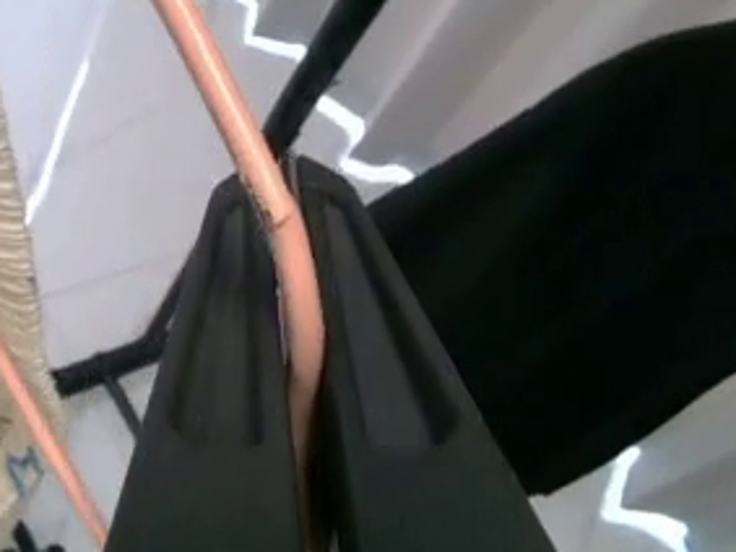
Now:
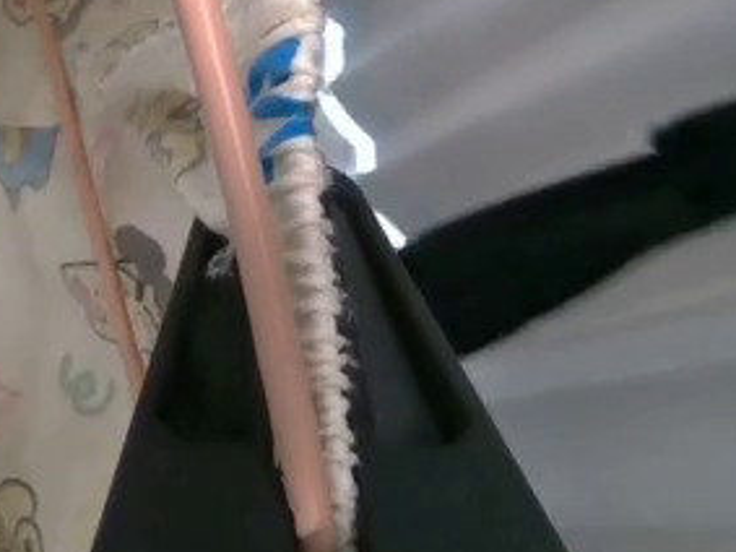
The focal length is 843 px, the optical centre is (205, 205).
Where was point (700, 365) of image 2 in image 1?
out of view
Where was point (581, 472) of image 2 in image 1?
out of view
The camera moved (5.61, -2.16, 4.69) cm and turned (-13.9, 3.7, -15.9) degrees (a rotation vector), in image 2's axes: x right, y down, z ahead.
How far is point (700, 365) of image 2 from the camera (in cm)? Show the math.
Same point in image 1: out of view, so can't triangulate
Estimated depth ≈ 114.4 cm
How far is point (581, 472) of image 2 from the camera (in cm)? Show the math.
Same point in image 1: out of view, so can't triangulate
Estimated depth ≈ 132.6 cm
